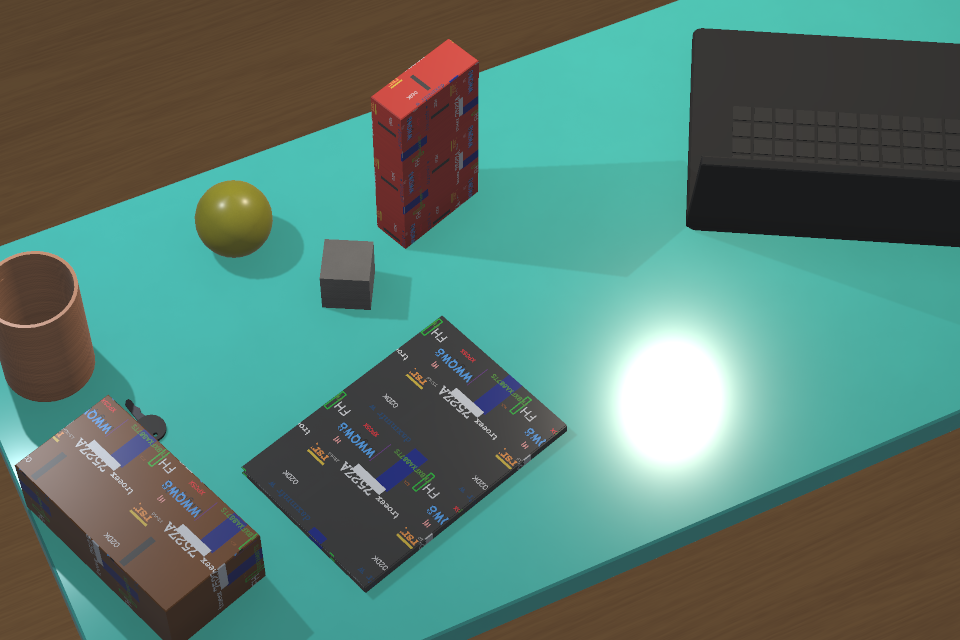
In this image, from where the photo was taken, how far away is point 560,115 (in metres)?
2.132

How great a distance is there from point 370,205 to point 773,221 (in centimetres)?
35.3

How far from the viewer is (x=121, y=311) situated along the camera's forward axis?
200.3cm

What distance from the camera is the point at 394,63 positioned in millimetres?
3256

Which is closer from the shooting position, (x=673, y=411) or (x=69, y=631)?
(x=673, y=411)

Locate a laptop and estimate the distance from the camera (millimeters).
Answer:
(828, 124), 2110 millimeters

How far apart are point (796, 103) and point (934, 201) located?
0.258 m

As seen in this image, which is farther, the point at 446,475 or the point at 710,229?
the point at 710,229

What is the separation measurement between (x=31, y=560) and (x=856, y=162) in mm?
1202

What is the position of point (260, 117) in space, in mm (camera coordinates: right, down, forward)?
(-299, -276, 3199)

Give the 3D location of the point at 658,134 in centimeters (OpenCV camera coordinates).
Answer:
(16.1, -16.7, 211.9)

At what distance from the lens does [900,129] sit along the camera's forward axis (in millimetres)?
2108

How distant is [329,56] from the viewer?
10.707ft

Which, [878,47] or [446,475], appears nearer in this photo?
[446,475]

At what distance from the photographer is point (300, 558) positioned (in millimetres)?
1864

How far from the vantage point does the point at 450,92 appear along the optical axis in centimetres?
193.4

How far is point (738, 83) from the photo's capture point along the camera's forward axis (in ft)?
7.017

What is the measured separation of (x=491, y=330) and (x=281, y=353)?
17.9cm

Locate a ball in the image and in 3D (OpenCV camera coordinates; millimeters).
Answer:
(233, 218), at (-208, -86, 1986)
